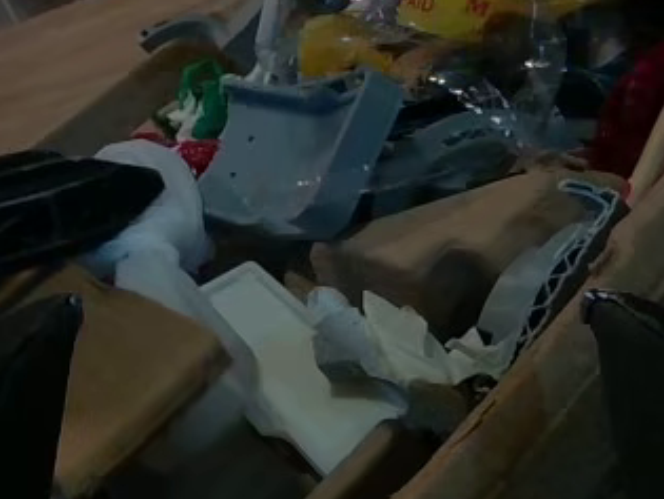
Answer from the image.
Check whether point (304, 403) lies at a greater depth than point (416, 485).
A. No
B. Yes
B
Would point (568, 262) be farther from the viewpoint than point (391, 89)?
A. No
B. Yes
A
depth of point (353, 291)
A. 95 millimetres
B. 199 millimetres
B
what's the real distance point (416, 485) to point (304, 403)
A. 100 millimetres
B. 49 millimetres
B
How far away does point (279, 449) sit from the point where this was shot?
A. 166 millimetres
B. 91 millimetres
A
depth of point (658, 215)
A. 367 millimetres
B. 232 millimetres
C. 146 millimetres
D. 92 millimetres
C
